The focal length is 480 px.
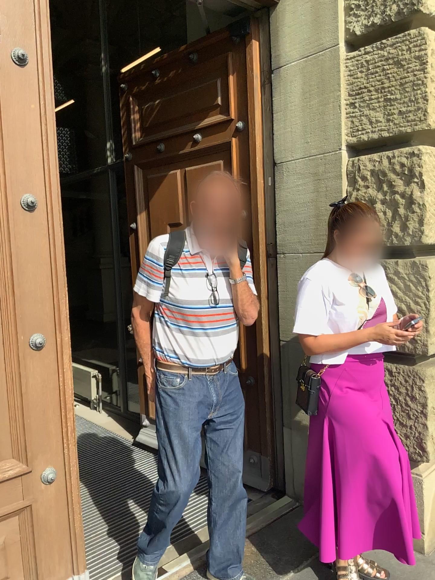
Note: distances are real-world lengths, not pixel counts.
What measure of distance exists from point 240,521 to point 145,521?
0.43 m

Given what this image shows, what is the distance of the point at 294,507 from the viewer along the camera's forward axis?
272cm

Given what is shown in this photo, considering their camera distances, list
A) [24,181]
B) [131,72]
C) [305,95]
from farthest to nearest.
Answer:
[131,72], [305,95], [24,181]

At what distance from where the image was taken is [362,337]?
194 cm

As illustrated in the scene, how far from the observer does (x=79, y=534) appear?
1961 mm

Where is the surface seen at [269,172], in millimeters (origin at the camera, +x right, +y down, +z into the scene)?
(305, -640, 2777)

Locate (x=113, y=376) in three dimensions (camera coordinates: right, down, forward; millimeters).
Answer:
(-965, 864, 4516)

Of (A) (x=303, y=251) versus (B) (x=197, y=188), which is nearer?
(A) (x=303, y=251)

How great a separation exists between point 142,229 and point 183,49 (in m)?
1.23

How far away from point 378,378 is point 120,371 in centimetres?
299

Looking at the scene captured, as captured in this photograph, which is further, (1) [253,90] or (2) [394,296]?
(1) [253,90]

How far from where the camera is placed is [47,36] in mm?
1790

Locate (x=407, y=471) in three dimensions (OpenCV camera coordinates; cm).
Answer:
(87, 85, 220)

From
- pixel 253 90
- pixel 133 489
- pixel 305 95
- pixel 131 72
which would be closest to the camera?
pixel 305 95

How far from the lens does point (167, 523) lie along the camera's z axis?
2043mm

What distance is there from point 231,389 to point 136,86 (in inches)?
93.9

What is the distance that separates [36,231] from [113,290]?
9.03 ft

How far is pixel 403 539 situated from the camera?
1981 mm

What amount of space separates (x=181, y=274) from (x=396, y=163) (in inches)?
44.9

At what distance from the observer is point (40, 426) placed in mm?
1842

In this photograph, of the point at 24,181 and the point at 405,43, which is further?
the point at 405,43

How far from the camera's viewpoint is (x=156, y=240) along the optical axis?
1.92 metres

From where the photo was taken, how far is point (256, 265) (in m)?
2.85
